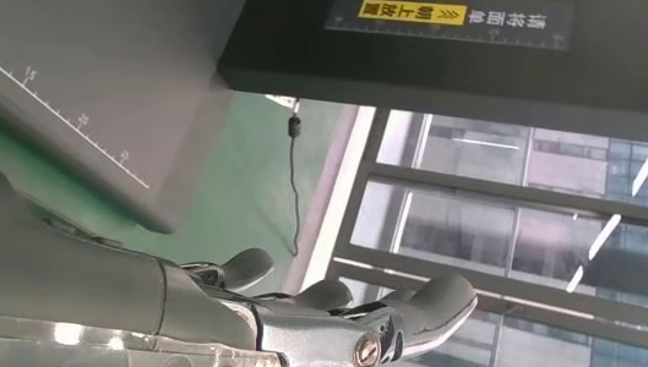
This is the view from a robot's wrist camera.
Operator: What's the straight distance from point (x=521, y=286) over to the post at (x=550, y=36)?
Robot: ~225.6 cm
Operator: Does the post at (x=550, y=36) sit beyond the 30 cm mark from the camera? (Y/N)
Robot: Y
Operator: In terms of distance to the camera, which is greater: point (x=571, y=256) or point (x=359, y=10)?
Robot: point (x=571, y=256)
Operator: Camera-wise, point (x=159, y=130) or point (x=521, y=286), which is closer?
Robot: point (x=159, y=130)
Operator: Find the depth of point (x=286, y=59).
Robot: ~41.5 cm
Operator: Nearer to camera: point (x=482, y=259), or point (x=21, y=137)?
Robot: point (x=21, y=137)
